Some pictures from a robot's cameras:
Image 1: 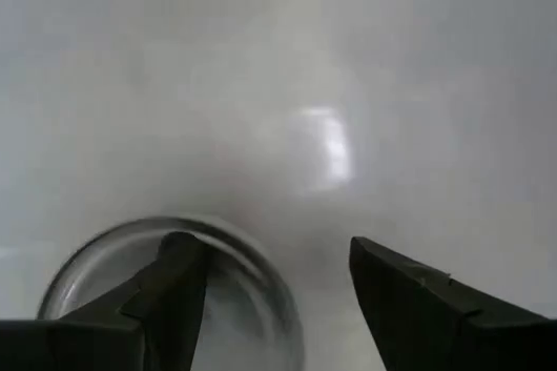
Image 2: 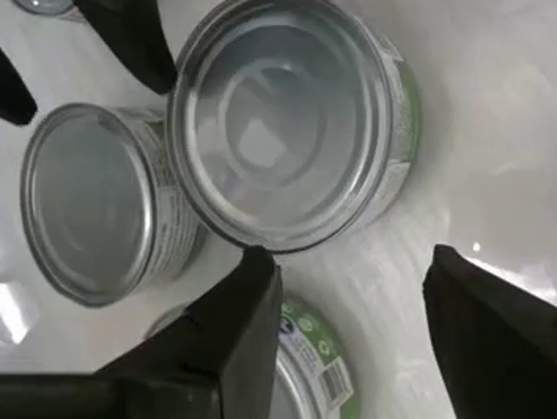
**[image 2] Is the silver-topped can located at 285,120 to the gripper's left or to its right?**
Left

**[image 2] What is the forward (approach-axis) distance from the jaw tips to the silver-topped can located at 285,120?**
0.058 meters

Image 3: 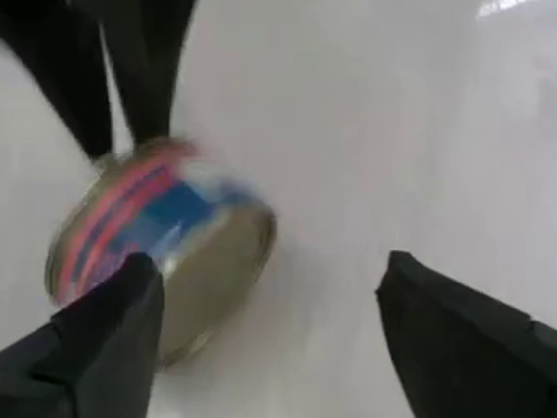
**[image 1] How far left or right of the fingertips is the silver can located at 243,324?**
0.013 meters left

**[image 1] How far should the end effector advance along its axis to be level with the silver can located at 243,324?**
0.016 meters

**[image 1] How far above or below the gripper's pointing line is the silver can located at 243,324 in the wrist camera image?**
0.044 meters down

